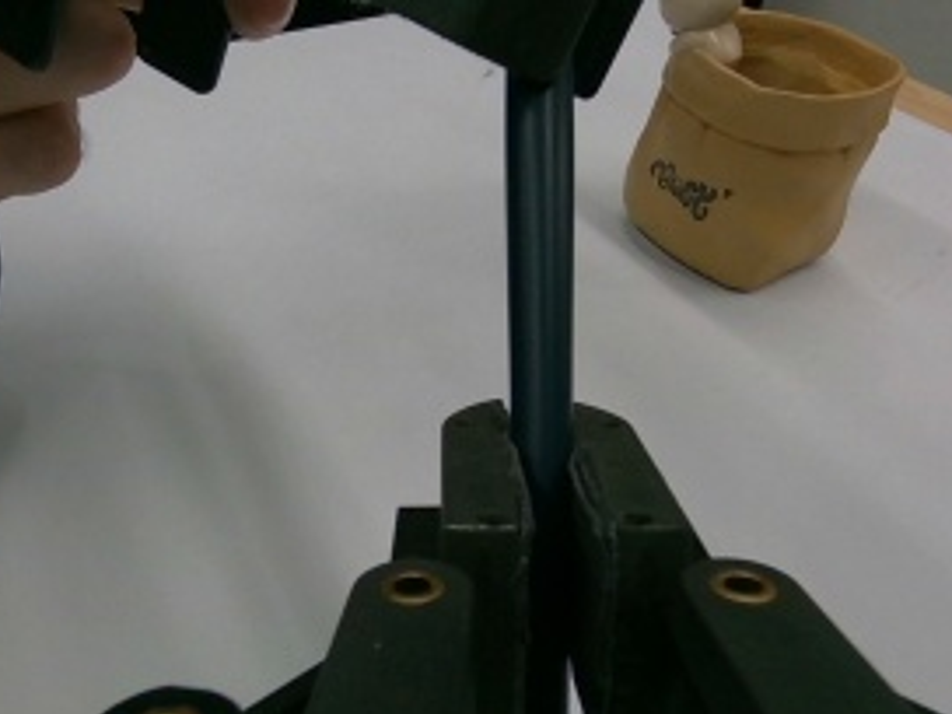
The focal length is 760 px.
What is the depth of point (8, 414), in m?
0.24
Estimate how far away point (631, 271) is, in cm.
29.9
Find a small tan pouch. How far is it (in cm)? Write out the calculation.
Pixel: (768, 124)
Edges: (657, 103), (850, 187)
Span in the image = sqrt((850 - 657)^2 + (187 - 103)^2) = 210 px
Physical span ≈ 7.4 cm
Depth = focal length * physical span / span in the image = 760 * 7.4 / 210 = 26.8 cm
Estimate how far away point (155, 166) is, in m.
0.35
